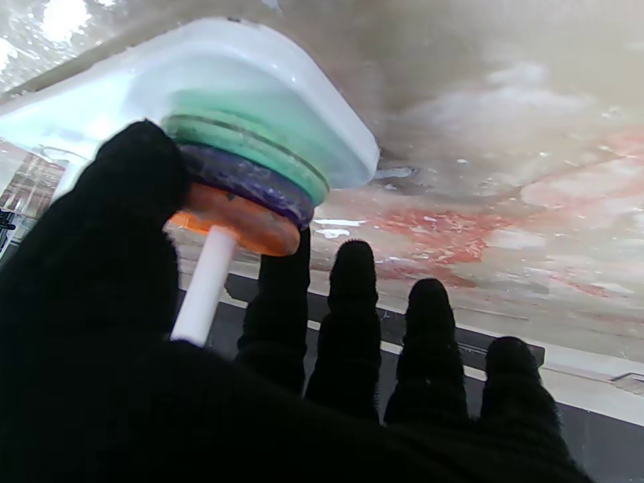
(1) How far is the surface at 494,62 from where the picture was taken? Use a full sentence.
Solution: The estimated depth of the surface at 494,62 from the camera is 76 mm.
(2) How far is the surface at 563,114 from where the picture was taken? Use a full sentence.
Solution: The estimated depth of the surface at 563,114 from the camera is 87 mm.
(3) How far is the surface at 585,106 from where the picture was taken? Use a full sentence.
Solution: The estimated depth of the surface at 585,106 from the camera is 83 mm.
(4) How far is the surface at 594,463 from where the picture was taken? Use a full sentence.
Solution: The estimated depth of the surface at 594,463 from the camera is 398 mm.
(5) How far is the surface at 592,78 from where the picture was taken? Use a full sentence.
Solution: The estimated depth of the surface at 592,78 from the camera is 74 mm.
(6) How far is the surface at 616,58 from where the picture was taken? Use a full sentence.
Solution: The estimated depth of the surface at 616,58 from the camera is 68 mm.
